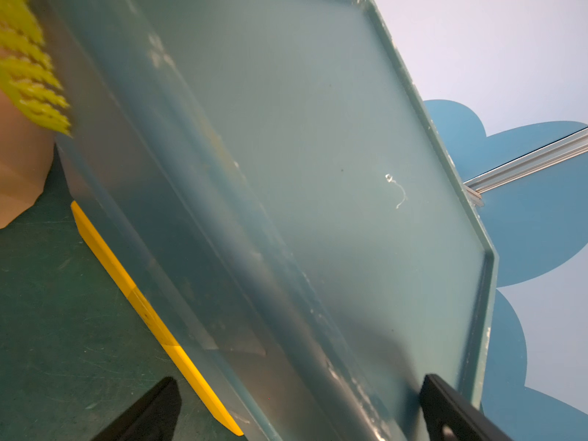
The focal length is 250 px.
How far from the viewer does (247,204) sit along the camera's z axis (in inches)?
2.77

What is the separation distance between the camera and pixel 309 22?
118mm

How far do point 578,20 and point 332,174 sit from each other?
1.606 ft

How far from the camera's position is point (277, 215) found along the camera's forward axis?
0.264ft

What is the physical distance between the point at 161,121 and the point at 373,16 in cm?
16.3

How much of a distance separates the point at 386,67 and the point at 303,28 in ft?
0.246

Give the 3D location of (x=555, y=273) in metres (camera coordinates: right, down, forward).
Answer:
(0.591, 0.112, 0.527)

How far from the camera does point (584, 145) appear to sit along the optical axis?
495 mm

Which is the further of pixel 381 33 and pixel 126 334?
pixel 126 334

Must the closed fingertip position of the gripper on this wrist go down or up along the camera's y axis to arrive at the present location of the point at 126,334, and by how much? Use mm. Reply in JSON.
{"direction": "down", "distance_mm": 41}

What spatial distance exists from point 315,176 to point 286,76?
39 mm

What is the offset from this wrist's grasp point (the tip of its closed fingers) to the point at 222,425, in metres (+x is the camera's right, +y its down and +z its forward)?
(-0.073, 0.132, 0.142)

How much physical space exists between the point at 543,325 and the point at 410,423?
70.8 cm

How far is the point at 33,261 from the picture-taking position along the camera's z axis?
201 mm

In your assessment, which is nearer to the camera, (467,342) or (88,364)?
(467,342)

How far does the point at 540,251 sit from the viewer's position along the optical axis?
55.1cm

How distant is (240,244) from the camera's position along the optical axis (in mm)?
69

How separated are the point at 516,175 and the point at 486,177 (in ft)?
0.197

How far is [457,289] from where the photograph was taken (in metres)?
0.147

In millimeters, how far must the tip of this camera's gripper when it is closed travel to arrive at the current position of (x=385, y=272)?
51

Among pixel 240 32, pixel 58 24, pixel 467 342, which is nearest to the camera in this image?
pixel 58 24

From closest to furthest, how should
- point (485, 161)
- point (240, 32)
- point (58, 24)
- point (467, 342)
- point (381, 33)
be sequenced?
point (58, 24)
point (240, 32)
point (467, 342)
point (381, 33)
point (485, 161)

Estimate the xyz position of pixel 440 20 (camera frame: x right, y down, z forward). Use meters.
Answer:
(0.195, -0.248, 0.325)

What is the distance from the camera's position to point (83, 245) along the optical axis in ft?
0.720

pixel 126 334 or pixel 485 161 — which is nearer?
pixel 126 334

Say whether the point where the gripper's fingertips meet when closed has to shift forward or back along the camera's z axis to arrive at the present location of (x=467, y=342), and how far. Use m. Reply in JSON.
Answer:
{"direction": "forward", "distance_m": 0.042}

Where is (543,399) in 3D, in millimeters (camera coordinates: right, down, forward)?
(570, 381, 526)
